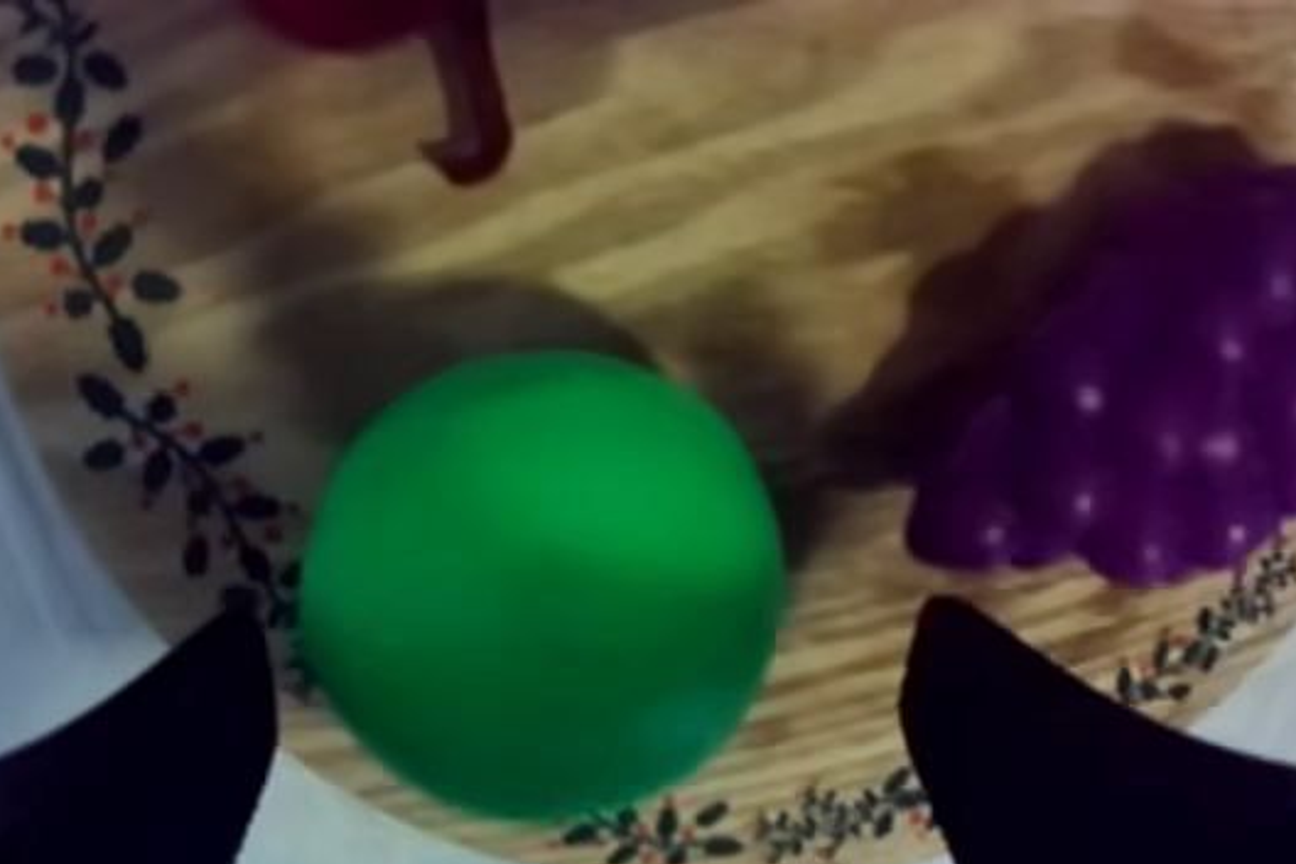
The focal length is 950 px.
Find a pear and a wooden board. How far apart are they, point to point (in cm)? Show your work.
Pear: pixel (536, 553), depth ~ 13.0 cm
Wooden board: pixel (590, 207), depth ~ 15.5 cm
Offset across the image ~ 5.6 cm
Depth offset = 15.5 - 13.0 = 2.5 cm
Distance = sqrt(offset across the image**2 + depth offset**2) = sqrt(5.6**2 + 2.5**2) = 6.1 cm
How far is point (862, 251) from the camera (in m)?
0.161
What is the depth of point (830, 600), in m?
0.187
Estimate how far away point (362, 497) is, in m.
0.135
